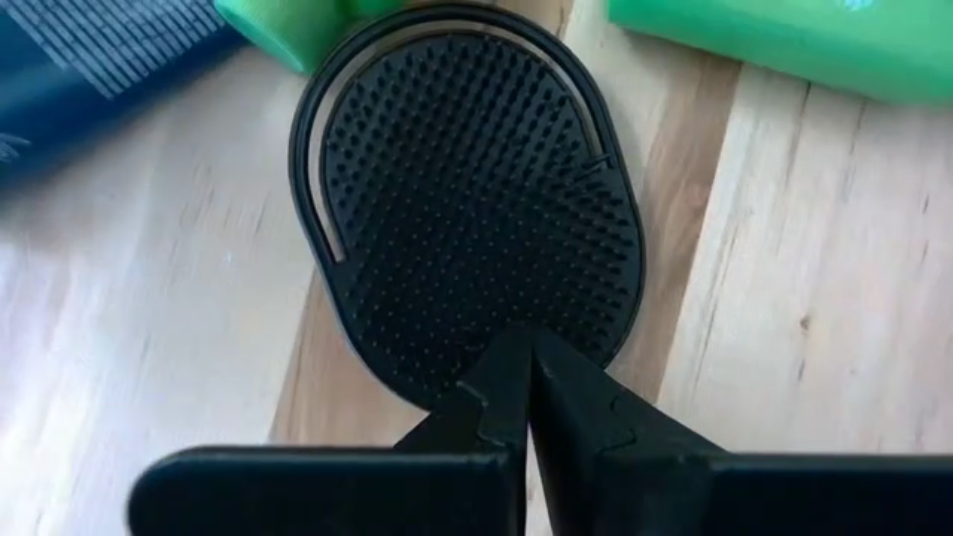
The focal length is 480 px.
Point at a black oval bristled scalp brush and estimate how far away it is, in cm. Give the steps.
Location: (474, 179)
Opposite edges: (311, 241), (621, 156)
Apparent size = sqrt((621 - 311)^2 + (241 - 156)^2) = 321 px
Physical size: about 7.6 cm
Distance = focal length * physical size / apparent size = 480 * 7.6 / 321 = 11.4 cm
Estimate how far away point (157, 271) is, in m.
0.12
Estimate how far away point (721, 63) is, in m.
0.12
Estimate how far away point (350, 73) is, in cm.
11.5
